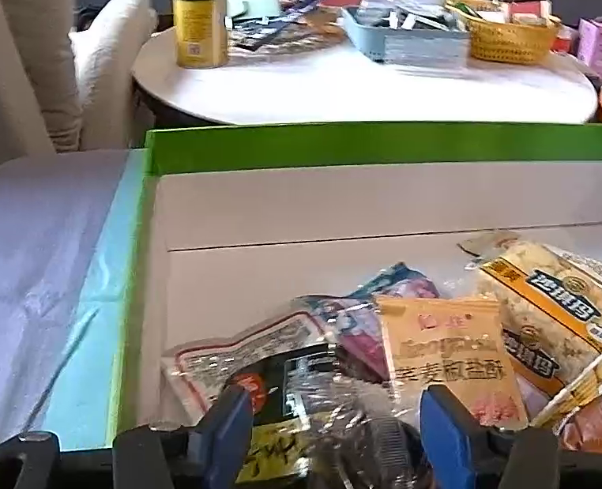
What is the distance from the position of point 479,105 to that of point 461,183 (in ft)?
1.605

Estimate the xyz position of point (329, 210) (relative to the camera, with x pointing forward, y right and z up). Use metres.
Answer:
(0.300, 0.015, 0.017)

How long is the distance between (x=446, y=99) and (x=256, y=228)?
21.12 inches

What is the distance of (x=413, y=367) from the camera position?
0.647 ft

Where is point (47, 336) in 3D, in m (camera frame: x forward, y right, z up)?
(0.250, -0.115, -0.041)

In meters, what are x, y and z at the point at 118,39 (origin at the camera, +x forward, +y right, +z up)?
(0.768, -0.257, 0.287)

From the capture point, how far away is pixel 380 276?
10.96 inches

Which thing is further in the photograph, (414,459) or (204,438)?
(414,459)

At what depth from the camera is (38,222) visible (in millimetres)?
329

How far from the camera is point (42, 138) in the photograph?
1.859ft

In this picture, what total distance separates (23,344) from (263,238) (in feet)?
0.429

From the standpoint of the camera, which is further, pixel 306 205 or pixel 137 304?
pixel 306 205

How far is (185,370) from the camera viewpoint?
0.227 meters

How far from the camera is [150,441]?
94 mm

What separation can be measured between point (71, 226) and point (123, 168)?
7.2 cm

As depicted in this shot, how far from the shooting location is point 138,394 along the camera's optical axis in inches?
6.41

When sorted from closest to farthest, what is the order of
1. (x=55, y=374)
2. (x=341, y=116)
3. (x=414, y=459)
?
(x=414, y=459) < (x=55, y=374) < (x=341, y=116)

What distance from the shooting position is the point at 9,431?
20.5 cm

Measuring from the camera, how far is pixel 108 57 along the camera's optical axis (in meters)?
0.729

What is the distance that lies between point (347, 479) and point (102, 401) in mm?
114

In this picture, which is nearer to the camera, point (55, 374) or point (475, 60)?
point (55, 374)

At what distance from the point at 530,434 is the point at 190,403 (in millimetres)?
141

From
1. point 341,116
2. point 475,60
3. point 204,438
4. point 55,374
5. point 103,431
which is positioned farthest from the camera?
point 475,60
